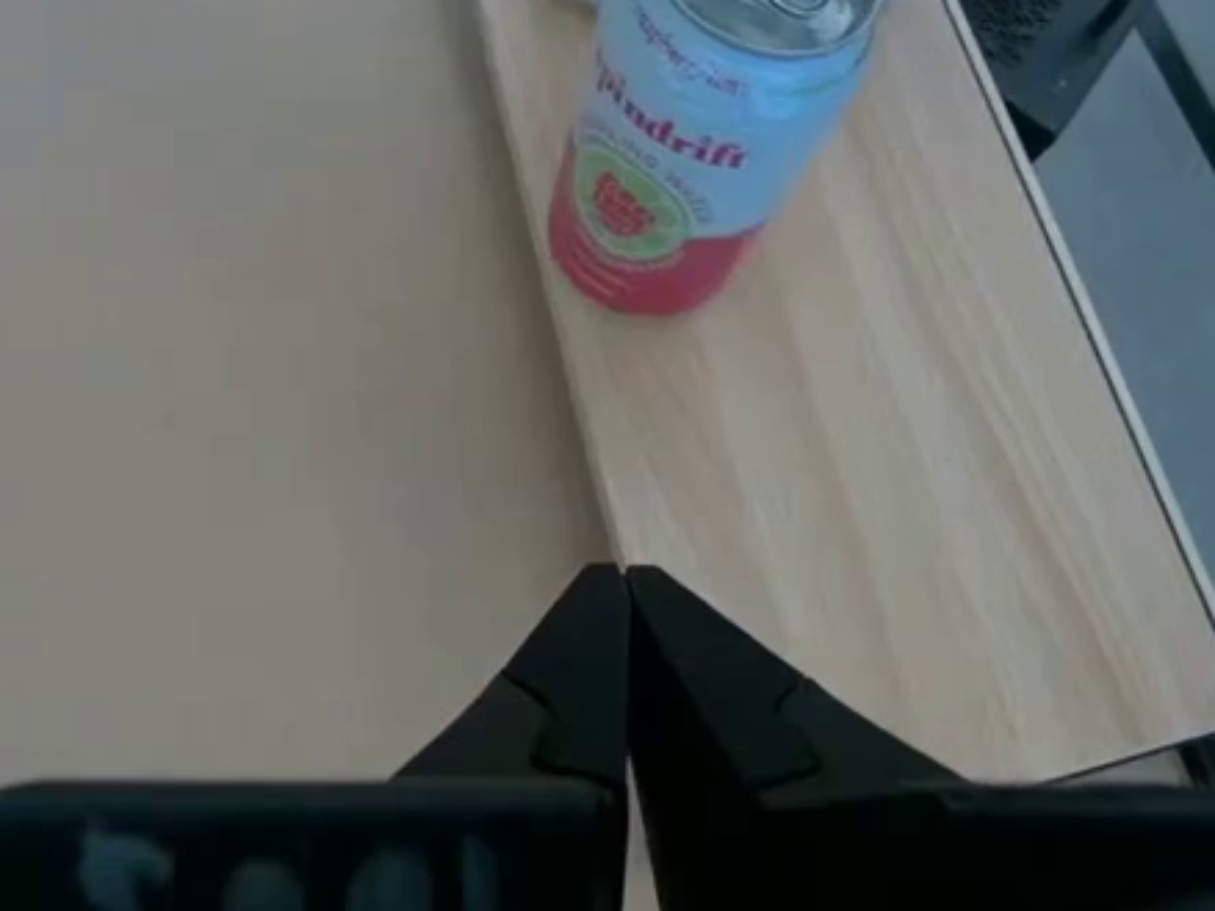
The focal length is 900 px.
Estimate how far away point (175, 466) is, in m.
0.283
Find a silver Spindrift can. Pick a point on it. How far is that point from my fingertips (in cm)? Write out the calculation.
Where the fingertips would meet: pixel (626, 602), depth ~ 10.9 cm
Silver Spindrift can: pixel (734, 26), depth ~ 20.4 cm
Ahead = object depth - fingertip depth = 20.4 - 10.9 = 9.5 cm
Right of the fingertips ~ 3.4 cm
Down from the fingertips ~ -11.5 cm
Total distance = sqrt(ahead**2 + right**2 + down**2) = sqrt(9.5**2 + 3.4**2 + (-11.5)**2) = 15.3 cm
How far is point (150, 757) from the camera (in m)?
0.254
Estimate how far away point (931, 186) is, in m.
0.338
